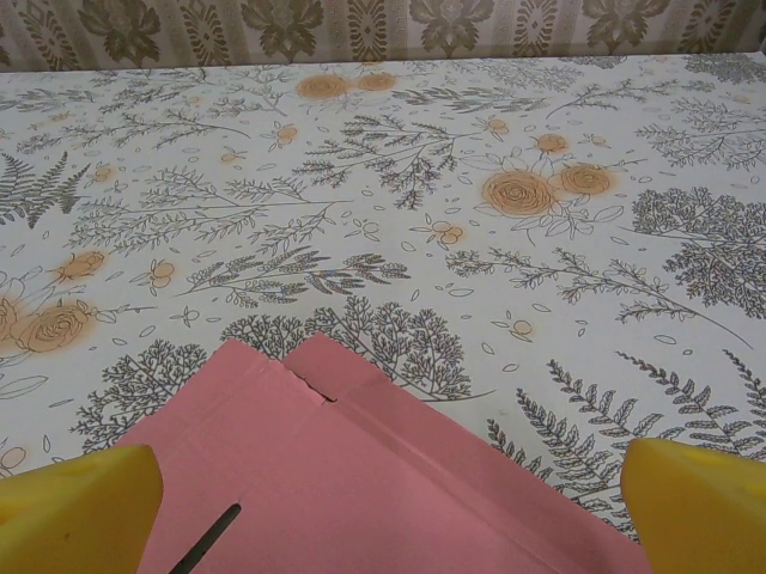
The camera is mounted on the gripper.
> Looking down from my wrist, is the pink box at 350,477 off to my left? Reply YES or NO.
YES.
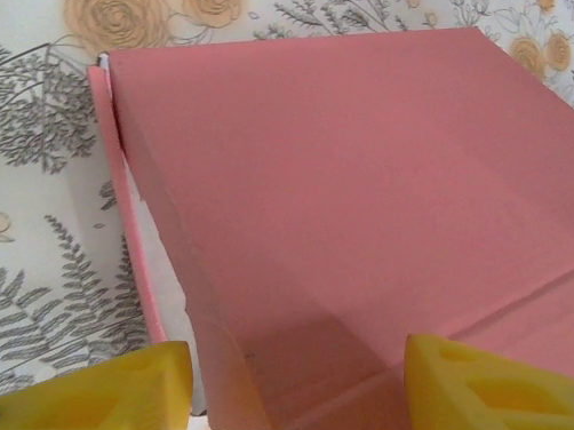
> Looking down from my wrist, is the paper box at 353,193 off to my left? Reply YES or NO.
NO.
